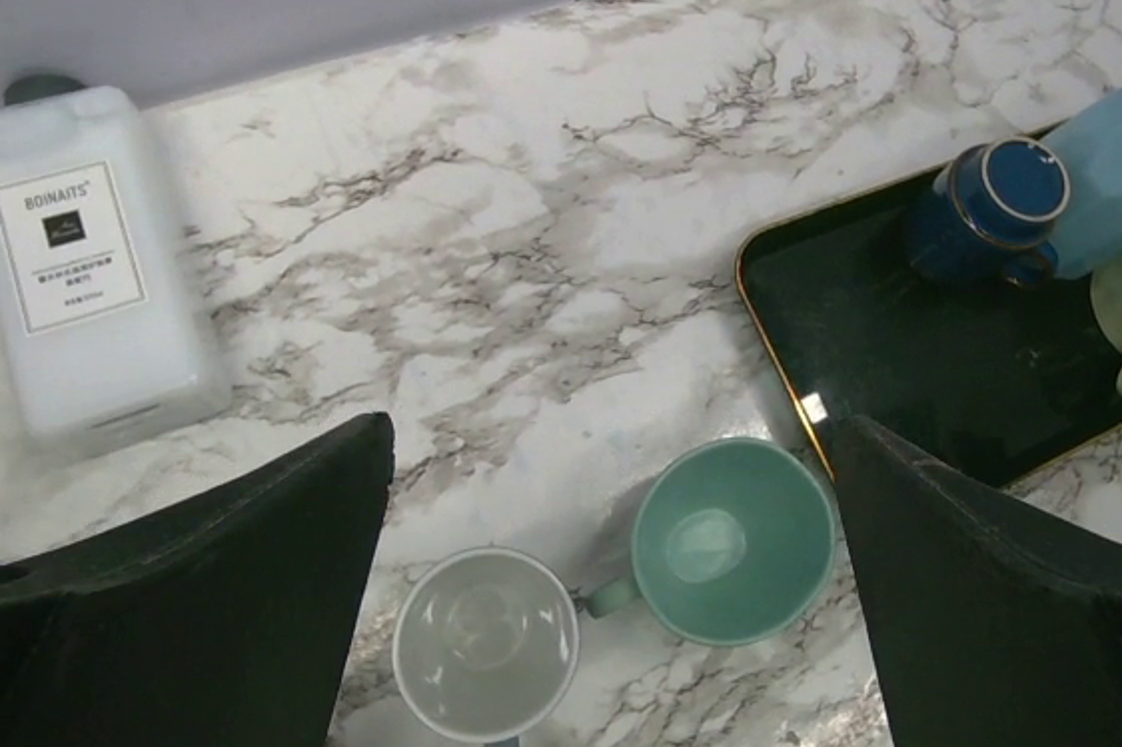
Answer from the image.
How wide does the hand have to open to take the dark blue mug? Use inches. A rough figure will do.
3
depth from camera for the teal cup at (733, 526)
Use inches. A rough figure will do.
16
Need depth of the tray from the camera. Use inches. A rough figure will do.
18
Now find how far the tray at (991, 374) is from the dark blue mug at (983, 220). Use inches. A rough figure will do.
4
